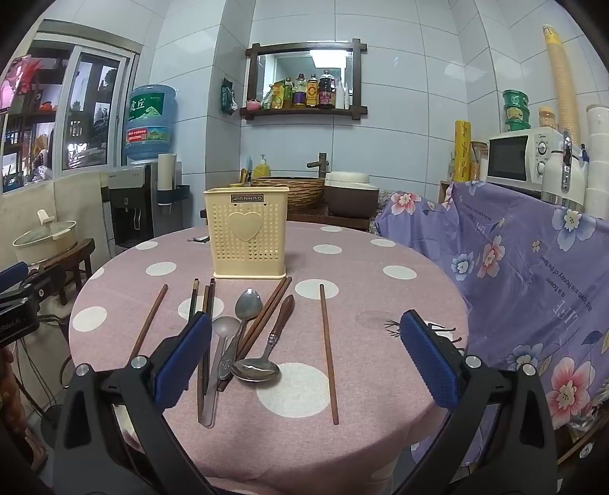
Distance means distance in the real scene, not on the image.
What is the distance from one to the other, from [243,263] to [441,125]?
144.2 cm

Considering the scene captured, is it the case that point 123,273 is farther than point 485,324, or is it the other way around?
point 485,324

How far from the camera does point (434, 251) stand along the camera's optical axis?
825 mm

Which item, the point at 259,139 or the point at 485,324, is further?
the point at 259,139

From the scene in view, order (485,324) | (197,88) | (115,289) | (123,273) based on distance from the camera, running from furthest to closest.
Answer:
(197,88) > (485,324) > (123,273) > (115,289)

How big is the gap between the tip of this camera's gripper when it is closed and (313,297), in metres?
0.23

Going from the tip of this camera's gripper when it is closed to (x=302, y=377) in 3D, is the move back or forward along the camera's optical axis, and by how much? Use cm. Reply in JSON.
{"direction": "forward", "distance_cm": 7.6}

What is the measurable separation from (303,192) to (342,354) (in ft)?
2.84

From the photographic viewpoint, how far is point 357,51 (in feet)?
3.44

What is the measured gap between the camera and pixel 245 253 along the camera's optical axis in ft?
1.29

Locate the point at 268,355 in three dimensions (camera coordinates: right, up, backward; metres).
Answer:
(-0.040, -0.119, -0.235)

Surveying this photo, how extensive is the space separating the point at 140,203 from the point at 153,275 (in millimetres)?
699

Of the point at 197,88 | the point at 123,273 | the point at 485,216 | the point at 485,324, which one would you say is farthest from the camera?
the point at 197,88

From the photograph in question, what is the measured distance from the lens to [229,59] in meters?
1.00

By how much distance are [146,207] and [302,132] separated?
0.97 m

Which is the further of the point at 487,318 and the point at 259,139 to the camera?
the point at 259,139

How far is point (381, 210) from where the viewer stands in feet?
3.23

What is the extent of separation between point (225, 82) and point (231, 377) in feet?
4.54

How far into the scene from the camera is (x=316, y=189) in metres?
1.06

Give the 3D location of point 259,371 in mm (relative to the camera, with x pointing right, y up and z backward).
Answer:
(-42, -115, -190)

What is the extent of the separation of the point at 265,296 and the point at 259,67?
154.0 cm

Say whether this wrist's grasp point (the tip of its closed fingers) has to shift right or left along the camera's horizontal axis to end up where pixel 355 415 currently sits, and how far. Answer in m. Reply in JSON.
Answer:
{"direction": "right", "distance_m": 0.042}

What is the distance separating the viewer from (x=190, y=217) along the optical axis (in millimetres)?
1158

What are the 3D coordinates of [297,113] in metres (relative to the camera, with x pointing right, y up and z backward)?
(-0.046, 0.796, -1.249)

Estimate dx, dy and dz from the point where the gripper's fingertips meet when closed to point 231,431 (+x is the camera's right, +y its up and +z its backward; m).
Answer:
(-0.061, -0.114, -0.009)

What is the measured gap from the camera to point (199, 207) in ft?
3.71

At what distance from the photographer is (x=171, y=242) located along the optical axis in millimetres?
580
